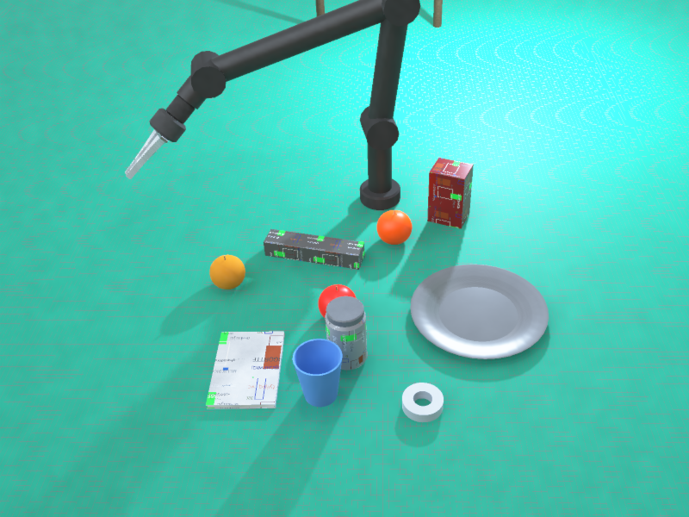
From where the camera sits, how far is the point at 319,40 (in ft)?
4.74

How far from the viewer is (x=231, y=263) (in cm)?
145.1

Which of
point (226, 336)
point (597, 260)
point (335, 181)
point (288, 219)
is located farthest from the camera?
point (335, 181)

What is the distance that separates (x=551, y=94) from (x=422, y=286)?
89.1 cm

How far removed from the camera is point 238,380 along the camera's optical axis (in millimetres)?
1288

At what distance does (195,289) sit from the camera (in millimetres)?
1489

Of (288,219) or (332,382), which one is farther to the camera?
(288,219)

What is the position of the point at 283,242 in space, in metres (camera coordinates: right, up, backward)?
(-0.125, 0.033, -1.533)

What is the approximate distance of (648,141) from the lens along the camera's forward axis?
184.0 centimetres

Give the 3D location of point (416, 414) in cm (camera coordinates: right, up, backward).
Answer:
(11.7, -25.2, -120.6)

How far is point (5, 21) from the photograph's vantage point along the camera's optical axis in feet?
8.59

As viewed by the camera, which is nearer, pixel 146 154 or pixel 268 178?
pixel 146 154

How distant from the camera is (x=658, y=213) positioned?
1.62m

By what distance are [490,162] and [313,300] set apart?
2.049 ft

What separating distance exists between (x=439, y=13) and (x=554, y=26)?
37.1 cm

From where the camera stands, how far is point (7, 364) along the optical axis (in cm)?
135.5

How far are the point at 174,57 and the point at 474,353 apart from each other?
1508 millimetres
